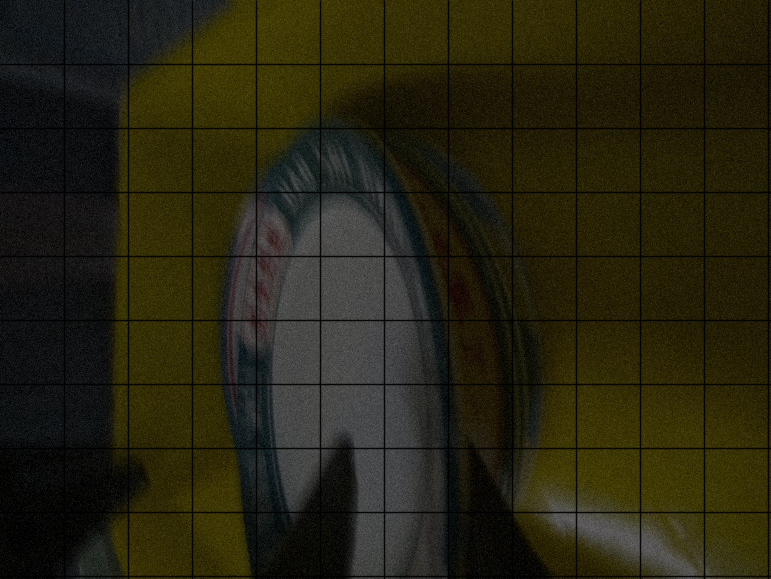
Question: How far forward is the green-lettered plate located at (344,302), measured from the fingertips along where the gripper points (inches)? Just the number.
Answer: 2.4

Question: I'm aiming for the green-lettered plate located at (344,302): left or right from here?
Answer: left

